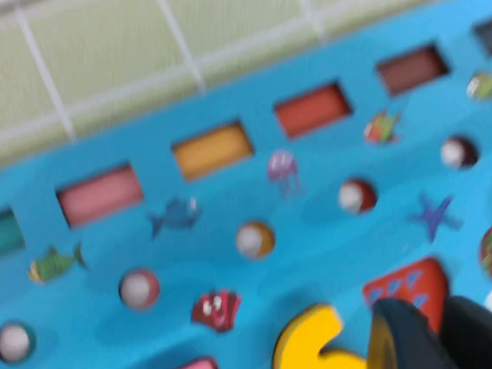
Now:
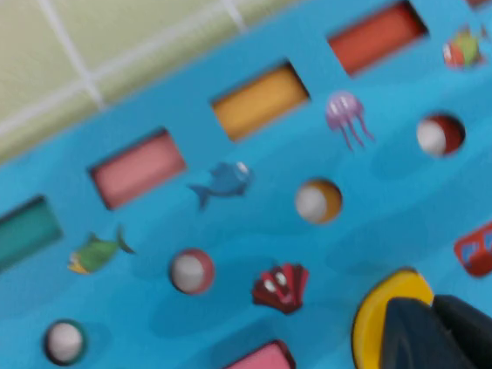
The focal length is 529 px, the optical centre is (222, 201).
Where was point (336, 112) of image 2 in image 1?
[276, 167]
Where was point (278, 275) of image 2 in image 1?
[215, 299]
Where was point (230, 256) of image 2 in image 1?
[175, 278]
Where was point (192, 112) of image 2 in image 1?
[155, 152]
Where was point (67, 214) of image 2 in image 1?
[31, 227]
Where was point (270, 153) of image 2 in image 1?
[218, 193]
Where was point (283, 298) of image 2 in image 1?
[217, 320]
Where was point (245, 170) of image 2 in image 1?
[195, 206]
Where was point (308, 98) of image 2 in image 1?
[253, 152]
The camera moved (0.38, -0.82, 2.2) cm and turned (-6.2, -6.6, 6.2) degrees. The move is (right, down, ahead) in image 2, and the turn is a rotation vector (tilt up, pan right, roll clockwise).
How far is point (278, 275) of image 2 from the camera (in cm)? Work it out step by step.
Match in image 1: (215, 299)
Lens distortion: small
Without the rotation = (215, 299) rotated by (6.2, 6.6, -6.2) degrees = (283, 238)
Shift in y = 238 - 275 = -37 px
Pixels from centre = 238 - 201 = 37 px
Depth = (focal length · move down - pixels from centre · move ahead) / shift = (529 · (-0.82) - 37 · 2.2) / (-37) = (-433.78 - 81.4) / (-37) = -515.18 / (-37) = 13.9 cm
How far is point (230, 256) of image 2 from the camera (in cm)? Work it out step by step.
Match in image 1: (175, 278)
Lens distortion: small
Without the rotation = (175, 278) rotated by (6.2, 6.6, -6.2) degrees = (242, 221)
Shift in y = 221 - 256 = -35 px
Pixels from centre = 221 - 201 = 20 px
Depth = (focal length · move down - pixels from centre · move ahead) / shift = (529 · (-0.82) - 20 · 2.2) / (-35) = (-433.78 - 44) / (-35) = -477.78 / (-35) = 13.7 cm
